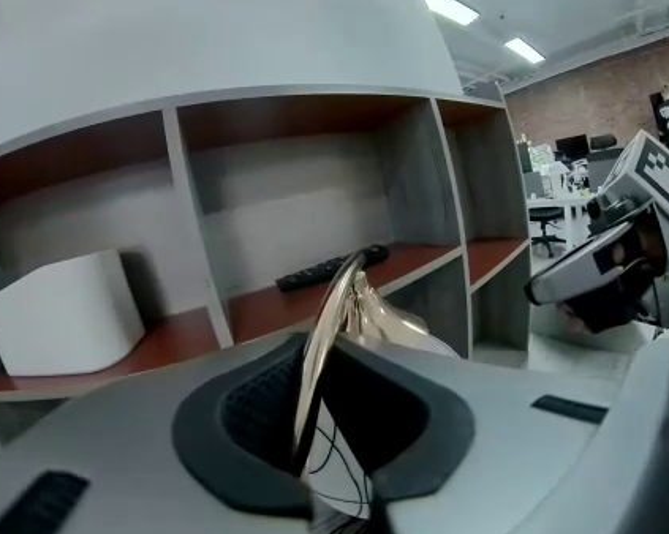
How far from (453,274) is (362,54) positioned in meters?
0.425

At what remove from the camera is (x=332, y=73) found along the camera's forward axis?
32.2cm

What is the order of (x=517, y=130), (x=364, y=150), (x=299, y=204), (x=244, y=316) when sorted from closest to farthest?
(x=244, y=316) → (x=299, y=204) → (x=364, y=150) → (x=517, y=130)

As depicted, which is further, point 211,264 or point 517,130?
point 517,130

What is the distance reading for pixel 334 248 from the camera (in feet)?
1.222

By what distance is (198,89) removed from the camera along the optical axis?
0.235 meters

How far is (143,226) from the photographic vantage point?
0.794ft

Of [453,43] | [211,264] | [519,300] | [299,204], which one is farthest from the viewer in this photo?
[453,43]

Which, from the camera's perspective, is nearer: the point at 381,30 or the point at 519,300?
the point at 381,30

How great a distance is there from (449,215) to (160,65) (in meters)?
0.461

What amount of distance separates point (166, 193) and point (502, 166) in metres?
0.609

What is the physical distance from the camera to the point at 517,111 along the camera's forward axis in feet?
11.489

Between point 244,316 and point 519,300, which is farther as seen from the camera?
point 519,300

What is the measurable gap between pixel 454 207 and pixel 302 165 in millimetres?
225

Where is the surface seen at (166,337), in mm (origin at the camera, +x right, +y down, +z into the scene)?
(-174, 82, 219)

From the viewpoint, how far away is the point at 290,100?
0.190 m

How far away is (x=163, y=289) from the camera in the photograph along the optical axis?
0.268m

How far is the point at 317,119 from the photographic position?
26.2 cm

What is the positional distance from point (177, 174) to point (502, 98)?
575 mm

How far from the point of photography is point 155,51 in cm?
19.2

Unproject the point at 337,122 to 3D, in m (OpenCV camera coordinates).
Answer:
(0.008, -0.199, 0.291)

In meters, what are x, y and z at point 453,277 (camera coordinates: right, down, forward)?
(0.176, 0.019, 0.346)

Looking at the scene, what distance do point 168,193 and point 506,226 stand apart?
0.632 m
